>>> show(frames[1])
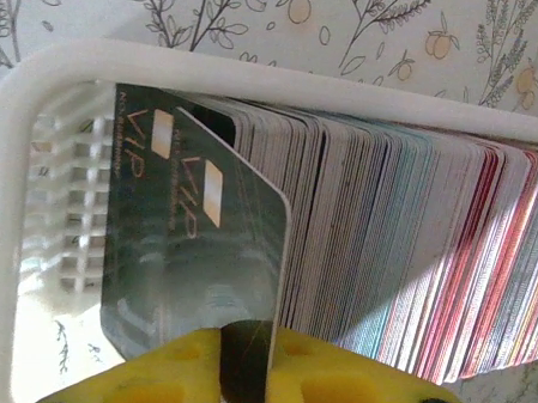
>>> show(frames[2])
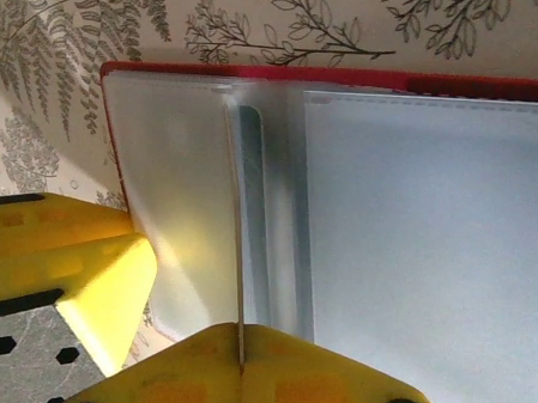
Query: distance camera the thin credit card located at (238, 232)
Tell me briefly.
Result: Maybe 12.7 cm.
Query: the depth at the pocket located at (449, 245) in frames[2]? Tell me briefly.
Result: About 9.4 cm.
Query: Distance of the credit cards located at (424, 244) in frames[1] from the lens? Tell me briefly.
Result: The credit cards located at (424, 244) in frames[1] sits about 13.5 cm away.
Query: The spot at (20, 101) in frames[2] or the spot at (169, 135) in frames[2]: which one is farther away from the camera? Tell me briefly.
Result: I'd go with the spot at (20, 101) in frames[2].
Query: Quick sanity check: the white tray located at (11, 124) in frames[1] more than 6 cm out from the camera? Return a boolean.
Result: True
